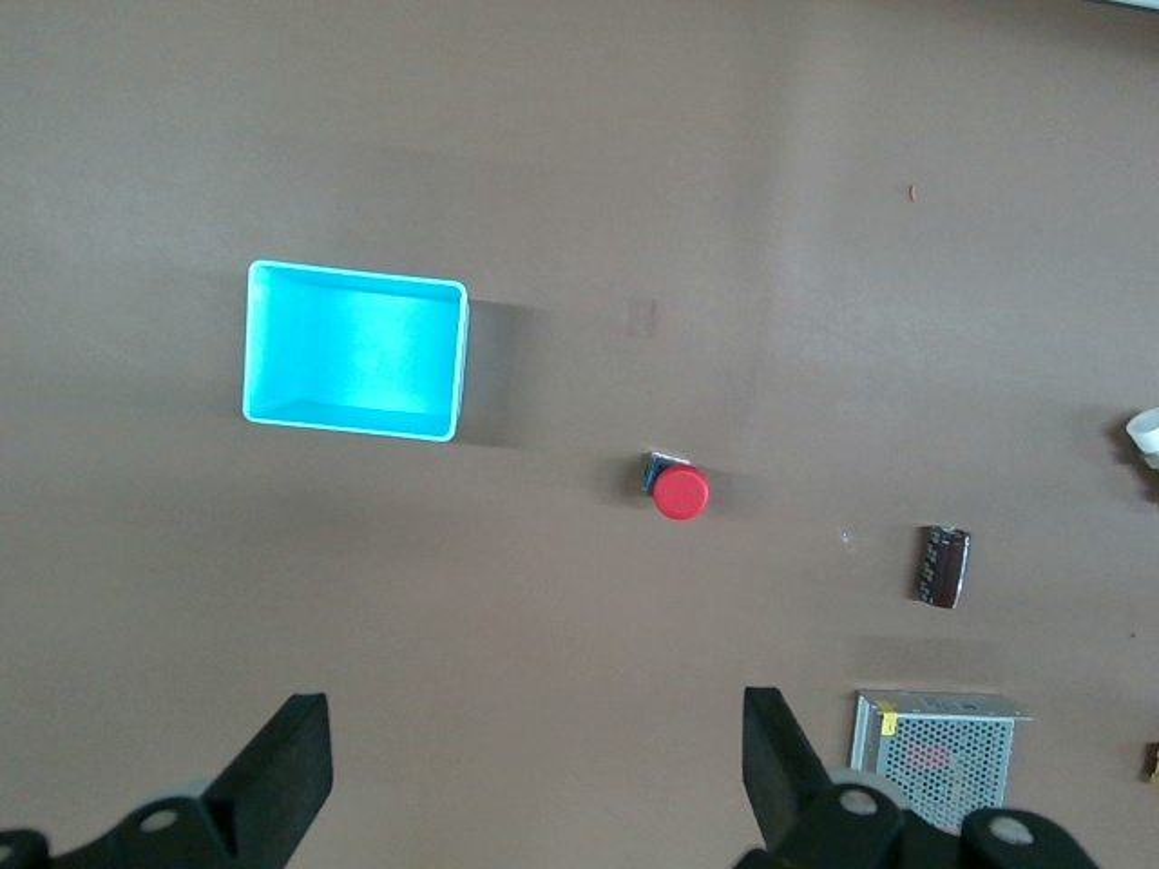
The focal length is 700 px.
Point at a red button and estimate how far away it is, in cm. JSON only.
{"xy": [681, 487], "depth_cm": 48.6}
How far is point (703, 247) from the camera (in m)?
0.539
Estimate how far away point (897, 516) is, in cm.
57.3
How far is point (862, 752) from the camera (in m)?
0.584
